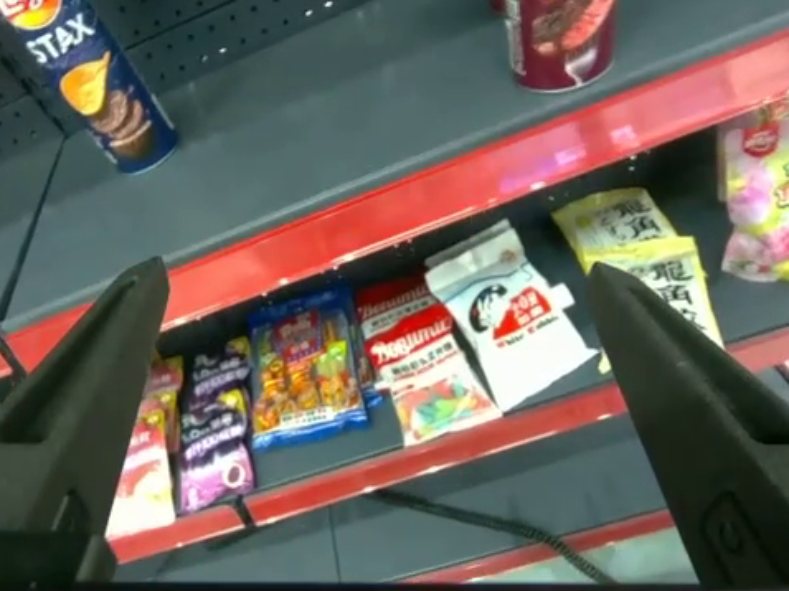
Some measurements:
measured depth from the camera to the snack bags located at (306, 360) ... 30.6 in
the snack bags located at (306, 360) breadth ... 6.3 in
